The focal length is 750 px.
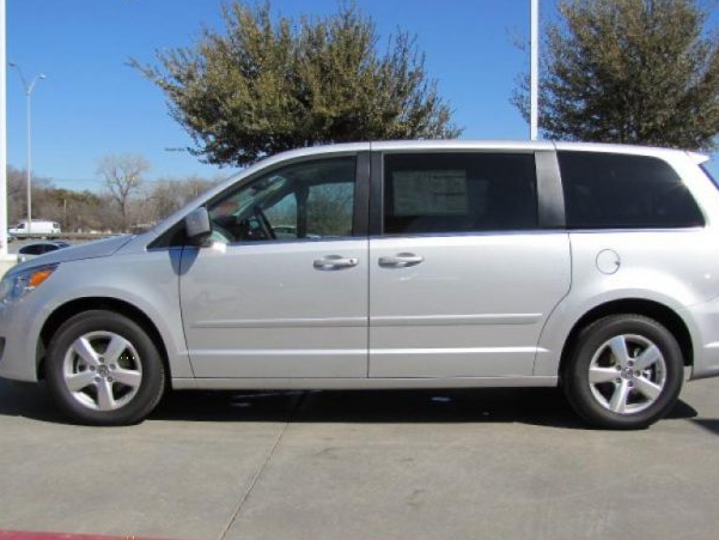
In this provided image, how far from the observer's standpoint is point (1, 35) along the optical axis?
59.2ft

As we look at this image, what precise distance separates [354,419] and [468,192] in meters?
1.84

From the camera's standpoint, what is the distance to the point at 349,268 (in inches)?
197

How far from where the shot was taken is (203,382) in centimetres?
513

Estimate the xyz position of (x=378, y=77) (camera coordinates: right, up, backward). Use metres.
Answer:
(0.41, 4.14, -16.38)

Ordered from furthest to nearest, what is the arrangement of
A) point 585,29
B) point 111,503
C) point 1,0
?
point 1,0
point 585,29
point 111,503

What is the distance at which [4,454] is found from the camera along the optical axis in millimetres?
4647

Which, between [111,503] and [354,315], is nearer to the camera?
[111,503]

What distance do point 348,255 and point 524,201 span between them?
50.1 inches

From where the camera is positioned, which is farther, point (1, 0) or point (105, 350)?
point (1, 0)

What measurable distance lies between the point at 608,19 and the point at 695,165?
10.2 metres

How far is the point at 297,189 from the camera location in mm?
5285

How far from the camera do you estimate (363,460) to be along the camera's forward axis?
15.0 feet

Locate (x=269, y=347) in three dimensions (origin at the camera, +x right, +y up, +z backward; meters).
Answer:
(-0.60, -0.52, -5.06)

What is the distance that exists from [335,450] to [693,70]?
1269cm

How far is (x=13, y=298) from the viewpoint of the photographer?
17.3 feet

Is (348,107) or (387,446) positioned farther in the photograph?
(348,107)

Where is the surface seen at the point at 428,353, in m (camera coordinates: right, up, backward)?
(0.47, -0.56, -5.06)

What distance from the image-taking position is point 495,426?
5341mm

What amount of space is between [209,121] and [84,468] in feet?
41.5

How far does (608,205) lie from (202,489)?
129 inches

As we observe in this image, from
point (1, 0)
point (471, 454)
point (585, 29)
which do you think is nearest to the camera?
point (471, 454)

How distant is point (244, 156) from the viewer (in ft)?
55.3
